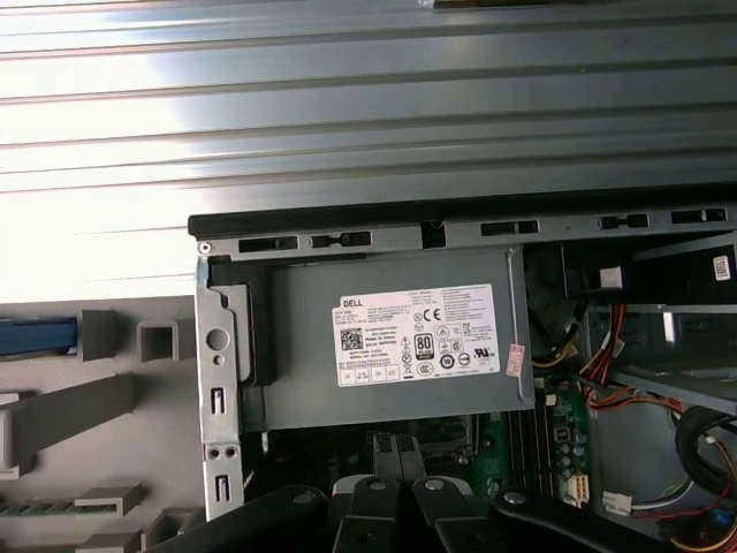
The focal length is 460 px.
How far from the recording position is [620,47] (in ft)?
1.286

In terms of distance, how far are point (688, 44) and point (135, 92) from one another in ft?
1.572

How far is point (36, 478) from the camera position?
0.356 metres

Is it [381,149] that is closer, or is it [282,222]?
[282,222]

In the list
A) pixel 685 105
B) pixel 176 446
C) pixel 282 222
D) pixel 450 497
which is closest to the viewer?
pixel 450 497

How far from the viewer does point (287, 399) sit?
21.4 centimetres

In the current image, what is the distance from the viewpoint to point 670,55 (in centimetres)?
39.3

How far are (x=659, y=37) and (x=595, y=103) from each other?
3.29 inches

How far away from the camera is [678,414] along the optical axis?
344mm

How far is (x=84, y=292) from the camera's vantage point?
372 millimetres

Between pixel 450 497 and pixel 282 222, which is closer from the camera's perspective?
pixel 450 497

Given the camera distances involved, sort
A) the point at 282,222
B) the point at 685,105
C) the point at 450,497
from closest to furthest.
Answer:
the point at 450,497 → the point at 282,222 → the point at 685,105

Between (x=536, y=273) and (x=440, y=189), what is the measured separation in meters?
0.104

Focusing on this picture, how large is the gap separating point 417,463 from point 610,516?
0.316 metres

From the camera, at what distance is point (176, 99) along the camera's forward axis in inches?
15.02

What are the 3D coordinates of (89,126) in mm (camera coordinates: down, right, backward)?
(-131, -235, -379)

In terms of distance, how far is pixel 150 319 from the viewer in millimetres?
366

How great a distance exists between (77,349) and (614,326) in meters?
0.384

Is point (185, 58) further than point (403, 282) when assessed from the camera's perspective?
Yes

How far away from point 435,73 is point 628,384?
0.288 m

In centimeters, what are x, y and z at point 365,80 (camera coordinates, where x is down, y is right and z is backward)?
(-17.2, -0.2, -38.5)

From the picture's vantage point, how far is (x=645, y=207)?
0.213m

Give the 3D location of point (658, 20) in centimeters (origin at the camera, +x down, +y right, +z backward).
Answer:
(-22.9, 25.4, -39.4)
